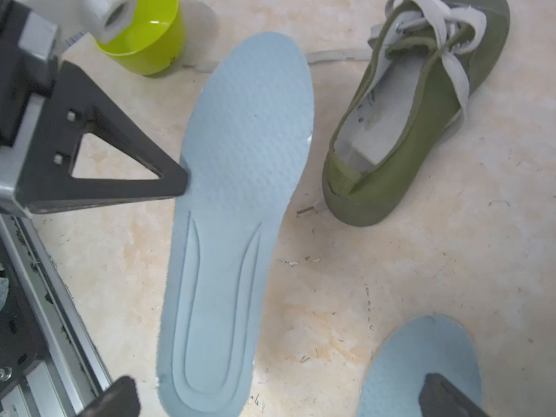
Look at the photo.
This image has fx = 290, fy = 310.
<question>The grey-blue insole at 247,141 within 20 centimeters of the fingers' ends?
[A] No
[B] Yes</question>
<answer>B</answer>
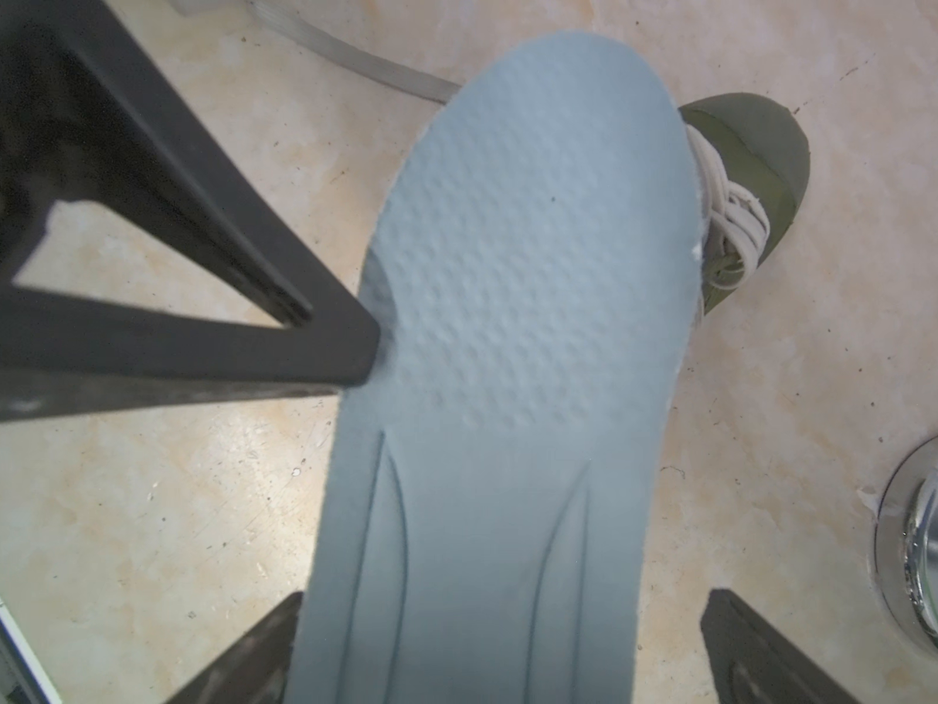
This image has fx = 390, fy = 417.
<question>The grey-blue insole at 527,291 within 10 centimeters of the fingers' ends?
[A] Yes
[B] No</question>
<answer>A</answer>
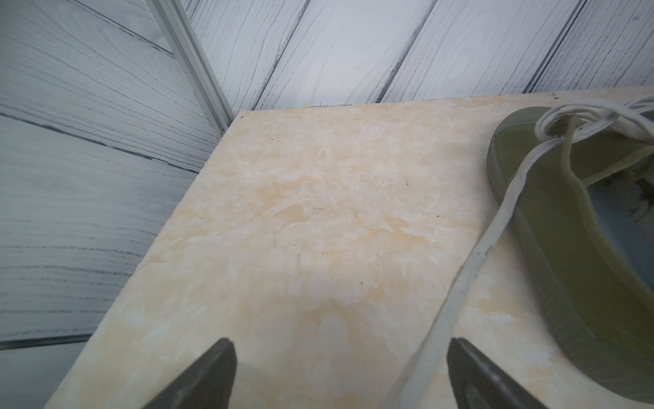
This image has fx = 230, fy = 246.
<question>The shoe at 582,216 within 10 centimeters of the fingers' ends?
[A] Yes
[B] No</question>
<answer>B</answer>
